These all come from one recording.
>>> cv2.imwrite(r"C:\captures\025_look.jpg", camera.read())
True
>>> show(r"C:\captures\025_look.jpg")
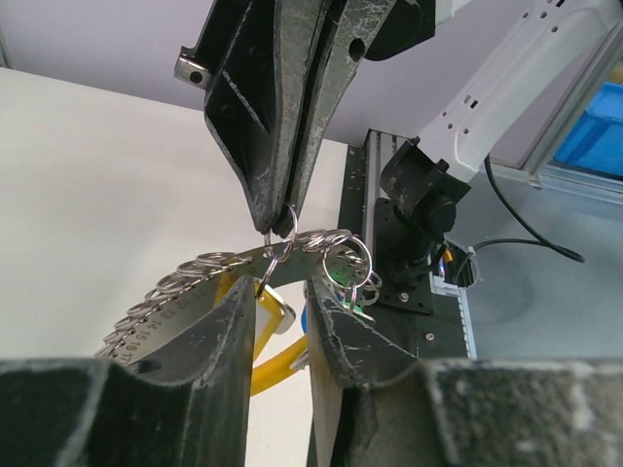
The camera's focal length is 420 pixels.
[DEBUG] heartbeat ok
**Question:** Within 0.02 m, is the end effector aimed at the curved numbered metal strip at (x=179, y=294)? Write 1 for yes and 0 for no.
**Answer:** 0

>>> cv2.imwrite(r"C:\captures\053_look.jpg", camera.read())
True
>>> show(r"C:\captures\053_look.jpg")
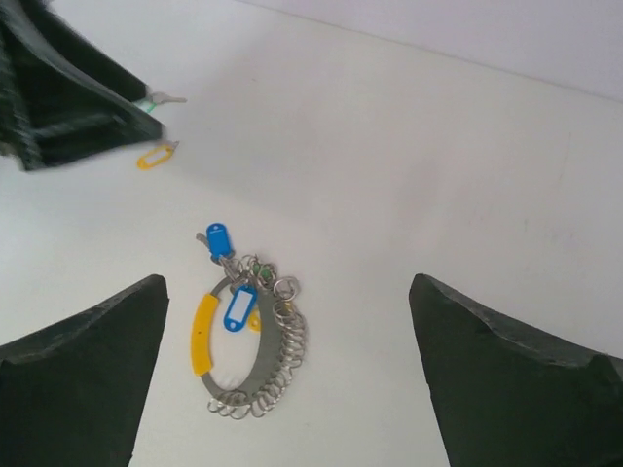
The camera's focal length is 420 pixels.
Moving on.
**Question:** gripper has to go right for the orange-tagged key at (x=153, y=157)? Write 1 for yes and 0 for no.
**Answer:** 0

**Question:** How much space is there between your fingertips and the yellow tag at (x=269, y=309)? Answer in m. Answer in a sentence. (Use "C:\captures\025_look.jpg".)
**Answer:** The separation between the fingertips and the yellow tag at (x=269, y=309) measures 0.017 m.

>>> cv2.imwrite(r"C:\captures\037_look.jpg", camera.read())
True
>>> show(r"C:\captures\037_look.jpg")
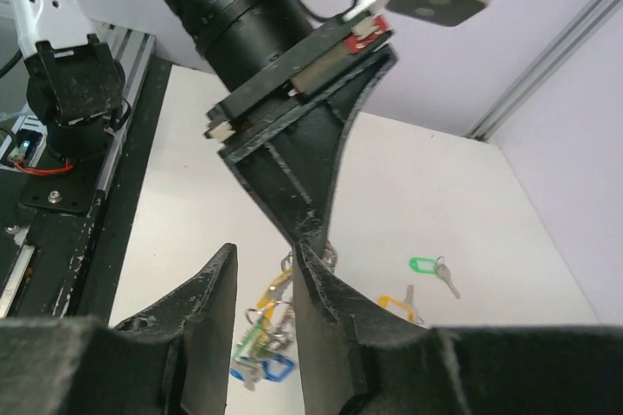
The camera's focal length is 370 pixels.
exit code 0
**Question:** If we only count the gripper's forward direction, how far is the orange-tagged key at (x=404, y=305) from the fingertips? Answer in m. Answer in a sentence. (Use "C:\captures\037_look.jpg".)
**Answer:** The approach-axis offset between the TCP and the orange-tagged key at (x=404, y=305) is 0.121 m.

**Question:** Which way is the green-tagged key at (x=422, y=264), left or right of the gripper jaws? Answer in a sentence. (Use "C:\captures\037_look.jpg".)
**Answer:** Horizontally, the green-tagged key at (x=422, y=264) is offset from the gripper to the right.

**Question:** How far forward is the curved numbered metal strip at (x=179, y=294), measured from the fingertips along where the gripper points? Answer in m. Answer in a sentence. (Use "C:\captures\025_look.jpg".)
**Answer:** Measured along the approach axis, the fingertips are short of the curved numbered metal strip at (x=179, y=294) by 0.007 m.

